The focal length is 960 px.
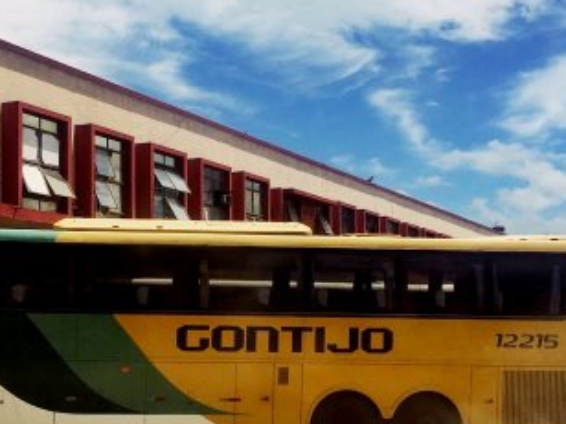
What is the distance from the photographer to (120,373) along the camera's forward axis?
1323 centimetres

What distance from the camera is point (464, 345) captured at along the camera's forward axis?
13987 millimetres

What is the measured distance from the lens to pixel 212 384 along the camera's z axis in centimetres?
1348

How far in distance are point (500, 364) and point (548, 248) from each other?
1875 millimetres

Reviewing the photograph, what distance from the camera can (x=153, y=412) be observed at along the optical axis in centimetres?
1327

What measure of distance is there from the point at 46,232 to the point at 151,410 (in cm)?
297

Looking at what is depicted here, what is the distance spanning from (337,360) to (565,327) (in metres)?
3.35

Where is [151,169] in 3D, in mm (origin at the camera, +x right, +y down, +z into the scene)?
(-4232, -1355, 30702)

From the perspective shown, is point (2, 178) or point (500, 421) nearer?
point (500, 421)

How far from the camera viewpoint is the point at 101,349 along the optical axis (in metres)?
13.2

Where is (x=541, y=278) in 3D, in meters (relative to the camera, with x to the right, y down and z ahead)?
(3.77, 0.98, 14.31)

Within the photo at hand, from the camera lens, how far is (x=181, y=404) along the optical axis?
43.8 ft

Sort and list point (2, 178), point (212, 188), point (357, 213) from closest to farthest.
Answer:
point (2, 178)
point (212, 188)
point (357, 213)

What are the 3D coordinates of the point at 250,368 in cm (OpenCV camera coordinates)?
(-46, 224, 1359)

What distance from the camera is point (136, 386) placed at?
43.4 feet

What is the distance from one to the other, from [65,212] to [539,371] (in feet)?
54.7

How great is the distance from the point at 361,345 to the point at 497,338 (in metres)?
1.98

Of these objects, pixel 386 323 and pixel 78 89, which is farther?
pixel 78 89

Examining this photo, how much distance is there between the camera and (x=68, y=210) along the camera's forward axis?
89.8 feet

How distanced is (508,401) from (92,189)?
16.9m

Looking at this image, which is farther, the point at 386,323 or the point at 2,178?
the point at 2,178

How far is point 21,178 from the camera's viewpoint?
2514 cm

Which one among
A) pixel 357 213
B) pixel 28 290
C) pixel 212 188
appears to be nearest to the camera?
pixel 28 290
